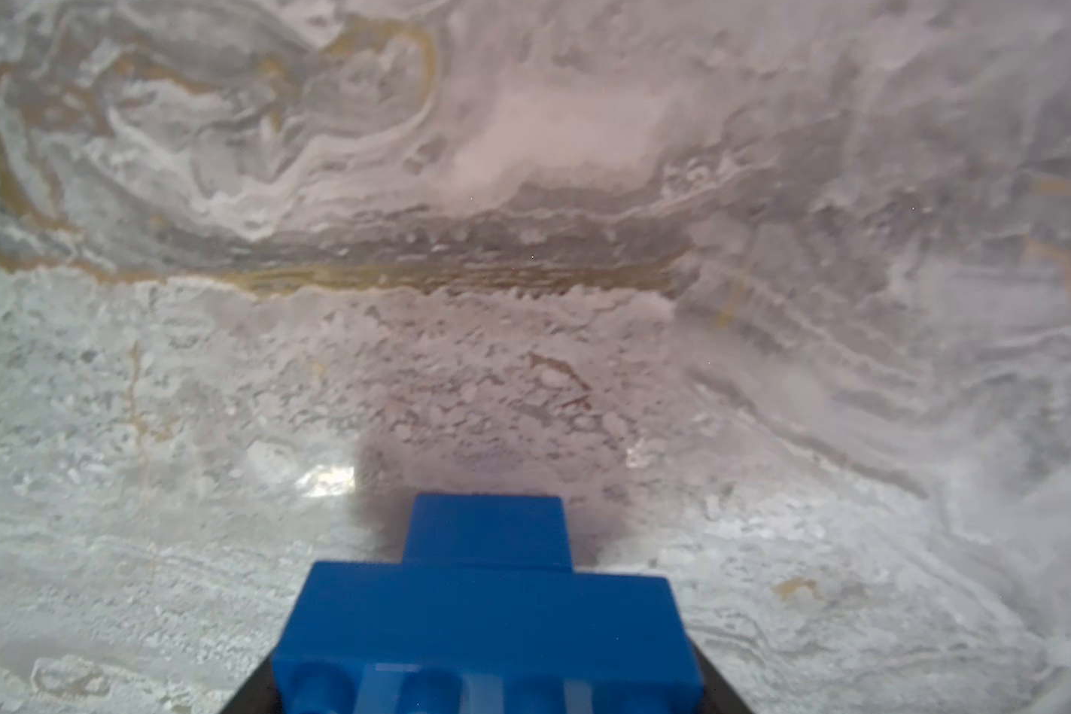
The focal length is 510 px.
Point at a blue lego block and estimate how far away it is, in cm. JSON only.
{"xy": [477, 672], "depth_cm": 7.4}
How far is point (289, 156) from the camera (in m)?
0.08
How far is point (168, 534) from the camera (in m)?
0.12
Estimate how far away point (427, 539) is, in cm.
9.9
